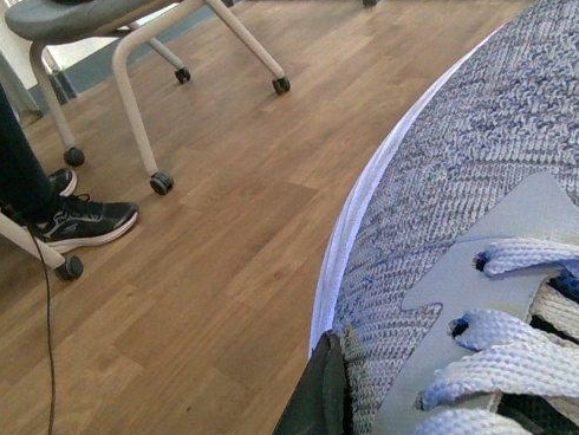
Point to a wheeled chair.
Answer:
(123,19)

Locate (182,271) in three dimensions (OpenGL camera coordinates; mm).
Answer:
(-224, -114, -991)

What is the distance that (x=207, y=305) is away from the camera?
2.926ft

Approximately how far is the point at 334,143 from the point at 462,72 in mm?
1106

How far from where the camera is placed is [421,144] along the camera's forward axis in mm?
123

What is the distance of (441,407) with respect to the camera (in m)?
0.065

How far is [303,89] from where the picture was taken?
152.6 centimetres

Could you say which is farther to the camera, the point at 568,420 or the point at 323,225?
the point at 323,225

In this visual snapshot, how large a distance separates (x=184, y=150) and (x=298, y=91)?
1.326ft

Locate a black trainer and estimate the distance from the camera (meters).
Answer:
(88, 222), 1.106 meters

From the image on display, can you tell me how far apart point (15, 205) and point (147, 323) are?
1.340 feet

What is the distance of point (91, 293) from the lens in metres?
1.011

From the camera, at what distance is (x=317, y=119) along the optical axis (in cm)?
134.7

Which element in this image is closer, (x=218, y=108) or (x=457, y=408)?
(x=457, y=408)

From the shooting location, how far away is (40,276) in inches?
43.78

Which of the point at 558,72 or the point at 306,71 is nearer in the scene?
the point at 558,72

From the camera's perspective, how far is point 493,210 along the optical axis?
0.091m

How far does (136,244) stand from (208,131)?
499mm

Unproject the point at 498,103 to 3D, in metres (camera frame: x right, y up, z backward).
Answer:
(0.051, 0.028, -0.115)
